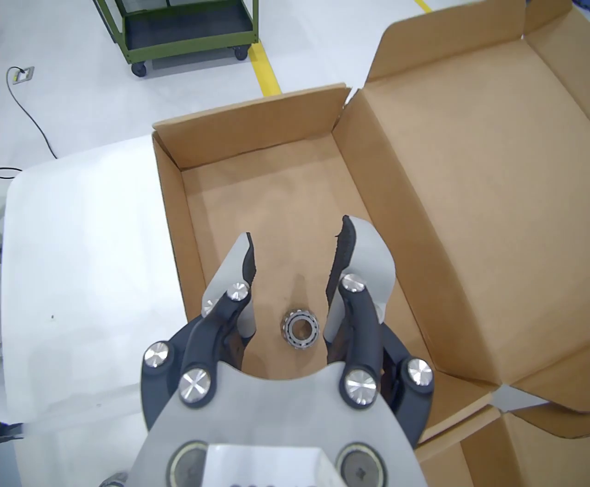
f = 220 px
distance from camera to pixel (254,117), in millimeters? Close to 226 mm.
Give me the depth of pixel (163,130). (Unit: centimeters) Maybe 20.6 cm.
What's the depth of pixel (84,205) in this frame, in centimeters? The camera is 25.0 cm from pixel (84,205).
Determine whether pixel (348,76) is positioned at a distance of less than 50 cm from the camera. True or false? false
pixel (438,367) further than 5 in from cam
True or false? true
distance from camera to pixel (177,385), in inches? Around 2.6 in.
